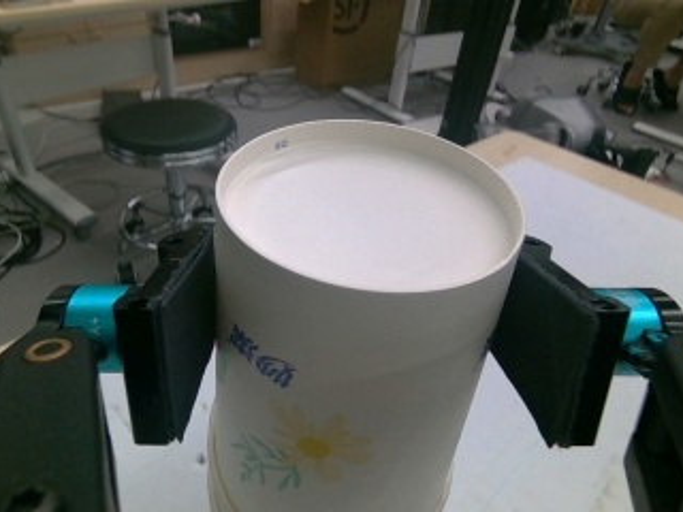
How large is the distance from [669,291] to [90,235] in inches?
55.81

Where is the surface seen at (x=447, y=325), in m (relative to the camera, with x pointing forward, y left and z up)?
(0.077, -0.017, -0.011)

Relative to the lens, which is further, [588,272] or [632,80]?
[632,80]

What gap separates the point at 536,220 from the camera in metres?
0.475

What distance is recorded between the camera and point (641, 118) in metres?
2.641

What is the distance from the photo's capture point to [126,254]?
1.316m

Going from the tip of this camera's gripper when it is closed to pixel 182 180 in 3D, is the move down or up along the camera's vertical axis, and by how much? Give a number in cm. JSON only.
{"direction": "up", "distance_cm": 20.6}

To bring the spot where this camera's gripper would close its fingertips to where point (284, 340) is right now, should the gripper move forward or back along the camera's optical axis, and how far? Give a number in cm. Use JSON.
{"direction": "back", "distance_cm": 3.5}

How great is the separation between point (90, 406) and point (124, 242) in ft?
4.704

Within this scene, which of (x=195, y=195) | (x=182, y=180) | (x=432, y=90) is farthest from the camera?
(x=432, y=90)

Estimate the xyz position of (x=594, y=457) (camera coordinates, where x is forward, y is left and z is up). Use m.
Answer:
(0.275, -0.145, -0.116)

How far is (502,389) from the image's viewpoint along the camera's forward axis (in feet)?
1.004

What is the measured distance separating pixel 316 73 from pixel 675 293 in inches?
91.20

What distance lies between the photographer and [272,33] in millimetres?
2610

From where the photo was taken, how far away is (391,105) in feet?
7.484

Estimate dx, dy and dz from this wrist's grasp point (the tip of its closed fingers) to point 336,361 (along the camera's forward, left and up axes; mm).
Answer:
(-36, 2, -10)

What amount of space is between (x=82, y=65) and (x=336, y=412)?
1.754 metres

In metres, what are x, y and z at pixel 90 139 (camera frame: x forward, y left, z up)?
(1.824, 1.030, 0.478)

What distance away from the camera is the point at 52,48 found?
54.11 inches

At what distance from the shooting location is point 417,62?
2.110 meters

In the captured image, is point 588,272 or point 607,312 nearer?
point 607,312

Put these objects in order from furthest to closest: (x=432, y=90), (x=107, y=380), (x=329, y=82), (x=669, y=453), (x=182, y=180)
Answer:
(x=432, y=90) > (x=329, y=82) > (x=182, y=180) > (x=107, y=380) > (x=669, y=453)

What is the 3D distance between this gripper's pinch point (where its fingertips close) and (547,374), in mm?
48

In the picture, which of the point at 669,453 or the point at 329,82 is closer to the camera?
the point at 669,453

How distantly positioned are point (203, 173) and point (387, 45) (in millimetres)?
1479

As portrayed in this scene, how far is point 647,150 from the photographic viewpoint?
1704mm

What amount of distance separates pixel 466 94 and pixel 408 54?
2.843 ft
